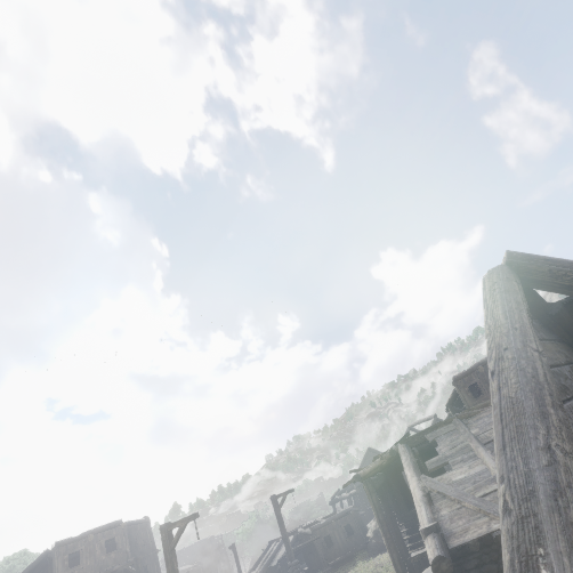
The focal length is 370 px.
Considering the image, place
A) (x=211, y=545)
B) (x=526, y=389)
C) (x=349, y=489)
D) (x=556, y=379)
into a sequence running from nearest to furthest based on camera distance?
(x=526, y=389) → (x=556, y=379) → (x=349, y=489) → (x=211, y=545)

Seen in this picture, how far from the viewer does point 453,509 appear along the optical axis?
32.6 feet

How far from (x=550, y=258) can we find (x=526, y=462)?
11.7ft

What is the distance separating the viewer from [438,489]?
10.8 metres

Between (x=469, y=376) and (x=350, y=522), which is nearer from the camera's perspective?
(x=469, y=376)

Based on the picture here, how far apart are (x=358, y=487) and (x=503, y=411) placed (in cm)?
4775

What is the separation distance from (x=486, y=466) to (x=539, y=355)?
34.9ft

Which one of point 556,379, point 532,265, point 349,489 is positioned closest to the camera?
point 556,379

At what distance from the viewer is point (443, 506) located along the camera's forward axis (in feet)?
33.7

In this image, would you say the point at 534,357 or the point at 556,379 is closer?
the point at 534,357

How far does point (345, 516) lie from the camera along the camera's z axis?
1257 inches

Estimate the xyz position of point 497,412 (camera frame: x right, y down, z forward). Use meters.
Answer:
(1.49, 0.90, 2.41)

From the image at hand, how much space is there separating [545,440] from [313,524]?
37.3 m

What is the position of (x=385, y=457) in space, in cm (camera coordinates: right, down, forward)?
(431, 741, 1502)

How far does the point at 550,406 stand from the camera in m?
2.19

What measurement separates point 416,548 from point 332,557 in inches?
636

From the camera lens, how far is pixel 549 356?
3945 millimetres

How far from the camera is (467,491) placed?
10.3 metres

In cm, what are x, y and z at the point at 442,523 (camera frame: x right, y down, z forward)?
(446, 677, 968)

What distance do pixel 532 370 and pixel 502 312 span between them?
106cm

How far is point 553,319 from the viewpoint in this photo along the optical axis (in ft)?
15.8

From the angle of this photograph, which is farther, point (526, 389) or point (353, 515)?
point (353, 515)

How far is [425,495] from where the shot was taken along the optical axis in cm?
1111
